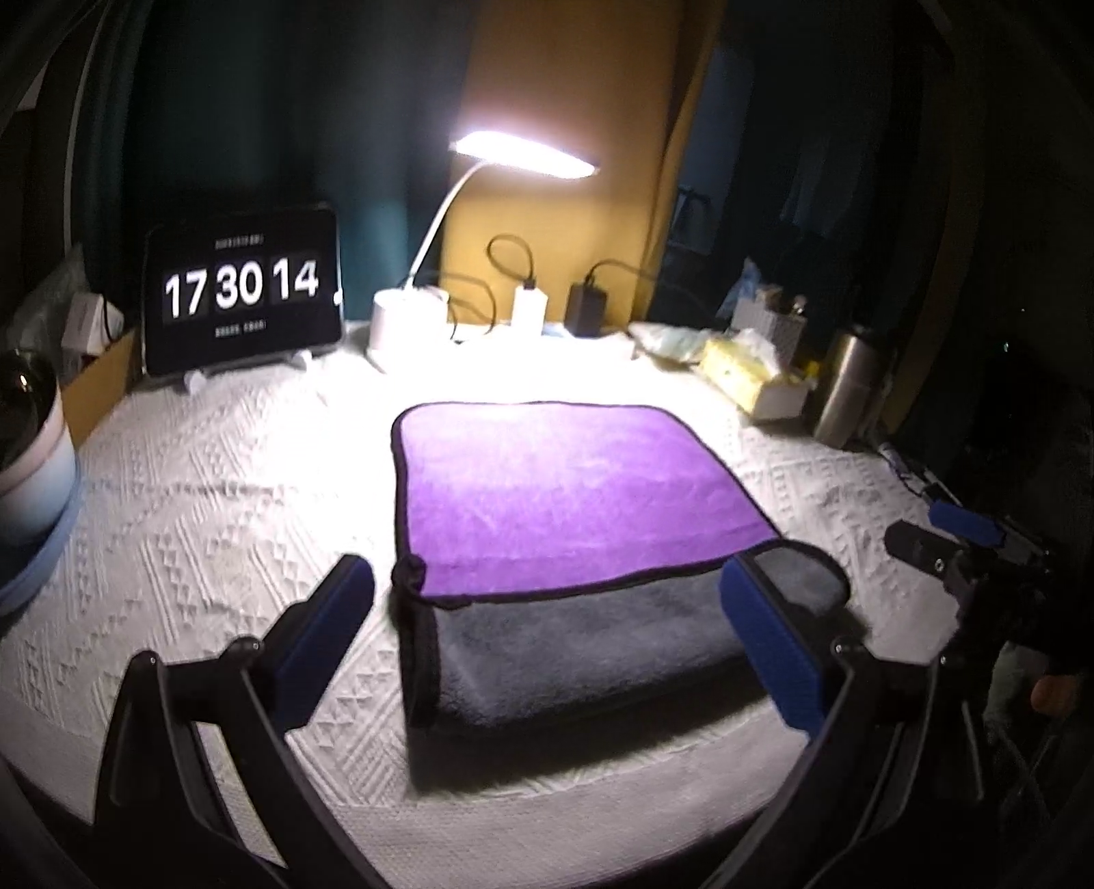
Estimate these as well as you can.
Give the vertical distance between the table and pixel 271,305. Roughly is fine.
6 cm.
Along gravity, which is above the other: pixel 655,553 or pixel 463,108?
Pixel 463,108.
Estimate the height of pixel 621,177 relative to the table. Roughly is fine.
25 cm.
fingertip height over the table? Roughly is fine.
11 cm.
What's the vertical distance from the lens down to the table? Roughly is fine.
21 cm.
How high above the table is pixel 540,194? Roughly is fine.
20 cm.
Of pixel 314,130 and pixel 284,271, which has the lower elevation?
Pixel 284,271.
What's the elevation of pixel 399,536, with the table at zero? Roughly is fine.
0 cm.
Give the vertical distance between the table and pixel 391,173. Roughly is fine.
21 cm.
